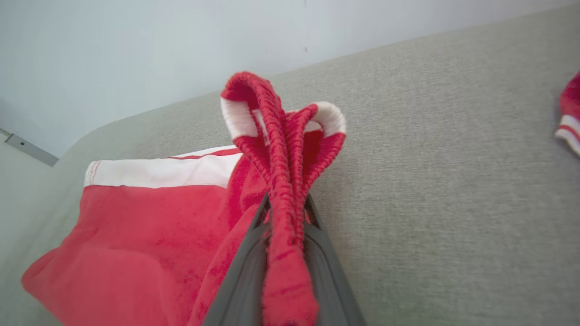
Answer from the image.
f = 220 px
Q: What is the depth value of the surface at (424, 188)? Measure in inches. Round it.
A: 5 inches
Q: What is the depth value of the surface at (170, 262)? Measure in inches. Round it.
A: 6 inches
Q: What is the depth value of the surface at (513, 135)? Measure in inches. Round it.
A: 5 inches
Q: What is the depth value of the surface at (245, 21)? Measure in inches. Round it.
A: 19 inches
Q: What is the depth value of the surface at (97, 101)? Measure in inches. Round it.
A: 30 inches
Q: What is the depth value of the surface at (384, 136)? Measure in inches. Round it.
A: 6 inches
